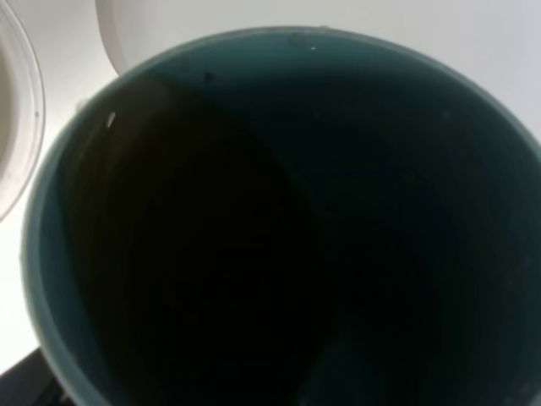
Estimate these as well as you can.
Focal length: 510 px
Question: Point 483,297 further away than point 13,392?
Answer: Yep.

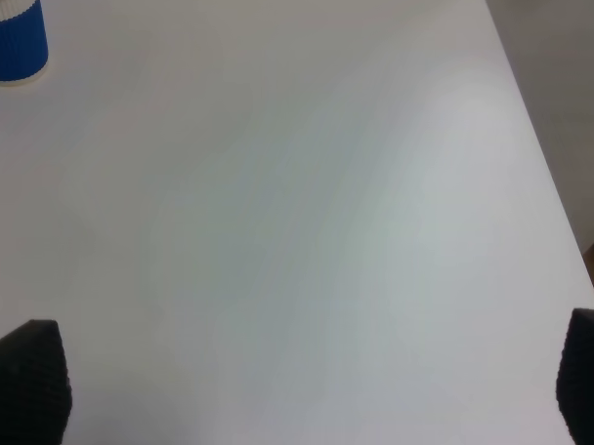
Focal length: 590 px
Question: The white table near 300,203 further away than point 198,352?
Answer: Yep.

